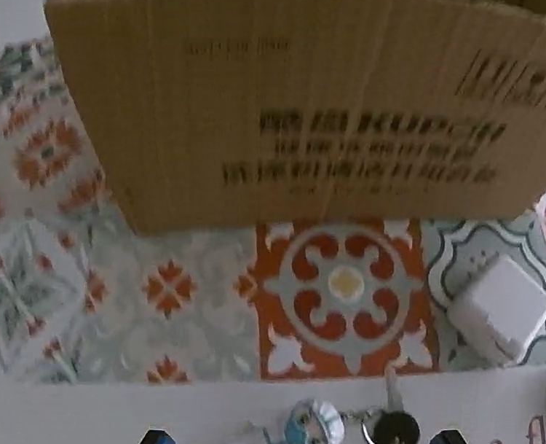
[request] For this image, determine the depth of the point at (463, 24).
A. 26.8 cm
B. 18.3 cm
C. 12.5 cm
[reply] C
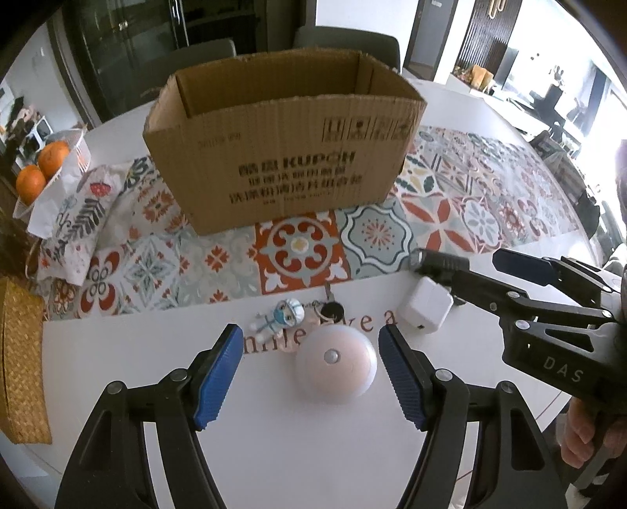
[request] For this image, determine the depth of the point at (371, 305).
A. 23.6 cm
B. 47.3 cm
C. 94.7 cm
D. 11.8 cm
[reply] A
